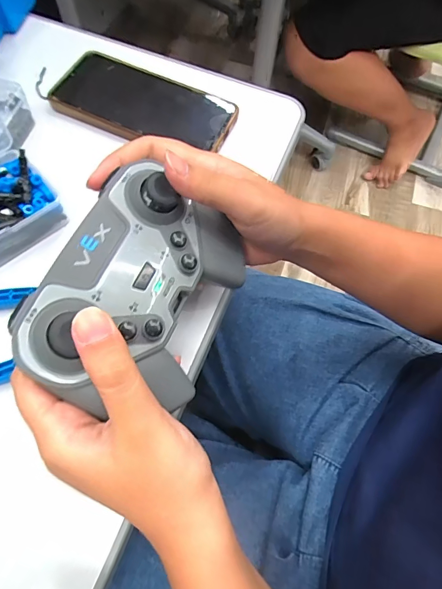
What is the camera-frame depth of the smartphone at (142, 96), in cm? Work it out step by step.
Edge pixels: (61, 78), (226, 139)
Physical span across the line of sight ≈ 15.7 cm
Span in the image = sqrt((226 - 61)^2 + (139 - 78)^2) = 176 px
Focal length ≈ 380 px
Depth = focal length * physical span / span in the image = 380 * 15.7 / 176 = 33.9 cm
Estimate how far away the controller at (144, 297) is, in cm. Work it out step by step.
Edge pixels: (207, 206), (67, 402)
Physical span across the line of sight ≈ 13.9 cm
Span in the image = sqrt((207 - 67)^2 + (402 - 206)^2) = 241 px
Depth = focal length * physical span / span in the image = 380 * 13.9 / 241 = 21.9 cm
